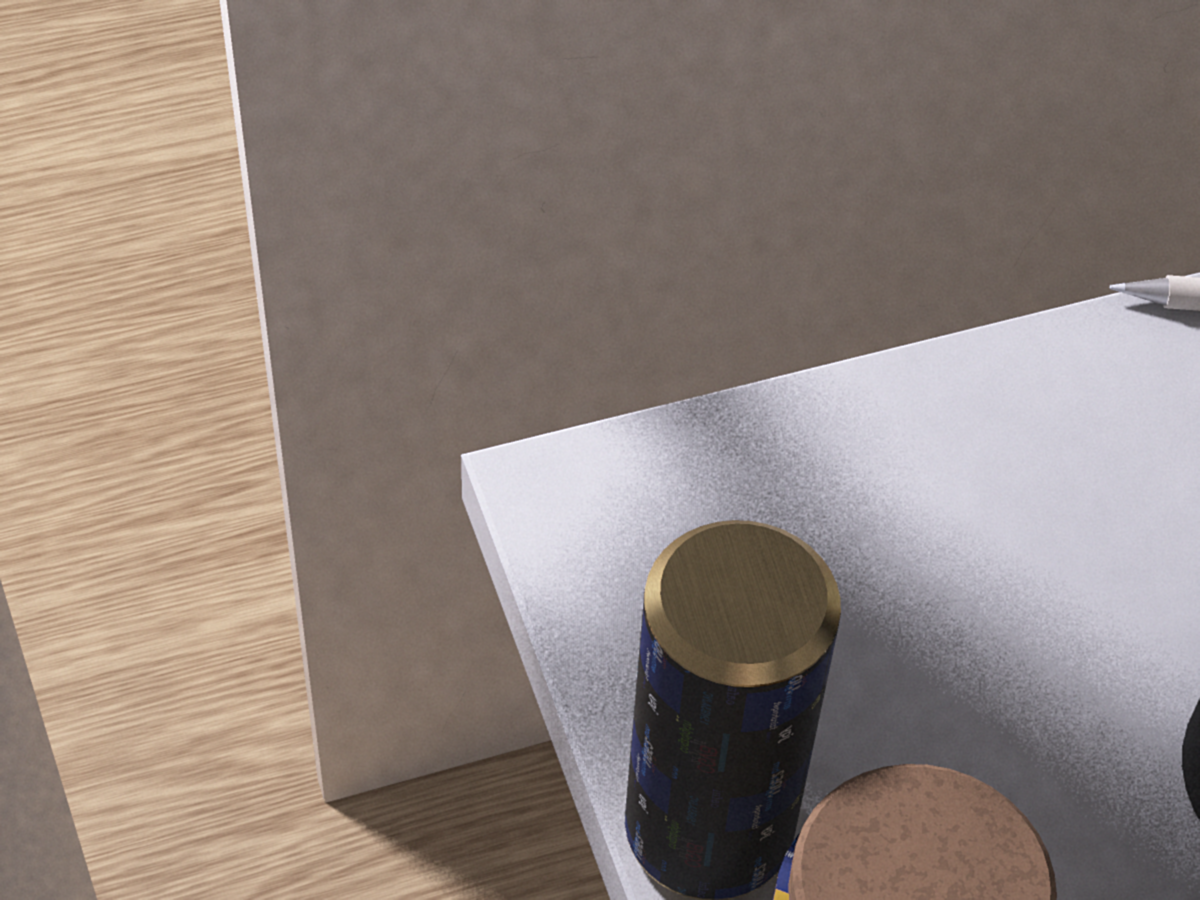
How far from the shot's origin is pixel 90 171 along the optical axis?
2.075 metres

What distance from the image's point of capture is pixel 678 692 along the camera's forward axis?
63.8 centimetres

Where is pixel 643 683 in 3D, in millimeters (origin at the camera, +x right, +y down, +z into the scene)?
(12, 65, 659)

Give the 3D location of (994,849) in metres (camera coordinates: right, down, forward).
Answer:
(0.102, 0.103, 0.615)

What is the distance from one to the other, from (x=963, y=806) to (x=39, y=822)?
251mm

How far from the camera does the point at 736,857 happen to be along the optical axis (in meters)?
0.702

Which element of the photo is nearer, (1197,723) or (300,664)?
(1197,723)

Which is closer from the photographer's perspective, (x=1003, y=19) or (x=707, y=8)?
(x=707, y=8)

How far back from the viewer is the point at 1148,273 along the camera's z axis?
5.003 ft

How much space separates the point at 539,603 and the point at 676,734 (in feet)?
0.478

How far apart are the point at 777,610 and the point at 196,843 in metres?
1.133

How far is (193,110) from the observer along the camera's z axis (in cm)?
212.4

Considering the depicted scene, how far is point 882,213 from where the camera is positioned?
1.385 meters

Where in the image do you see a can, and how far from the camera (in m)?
(727, 705), 0.632 m

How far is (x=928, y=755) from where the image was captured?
29.99 inches

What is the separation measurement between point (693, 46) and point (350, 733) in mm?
627

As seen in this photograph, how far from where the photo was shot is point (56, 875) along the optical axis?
2.216 ft

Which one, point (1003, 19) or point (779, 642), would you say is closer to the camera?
point (779, 642)
